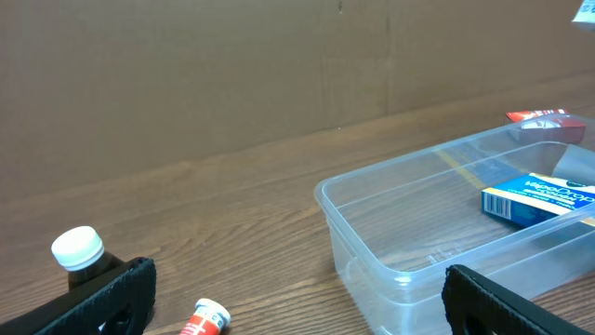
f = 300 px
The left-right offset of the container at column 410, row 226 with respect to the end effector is 5.1in right.
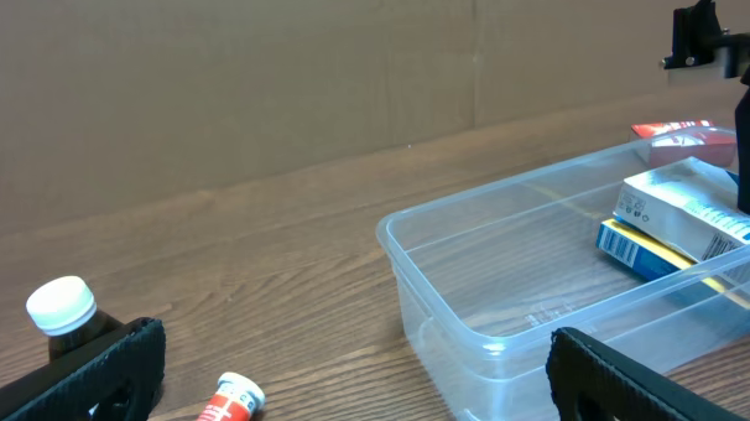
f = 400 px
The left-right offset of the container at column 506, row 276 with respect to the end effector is 5.2in right.
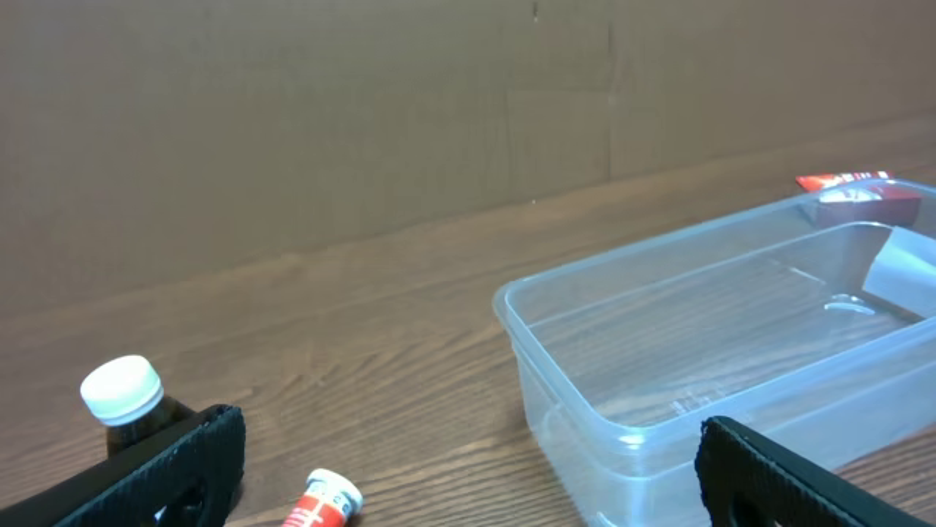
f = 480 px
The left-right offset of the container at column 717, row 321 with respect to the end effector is 7.3in right.
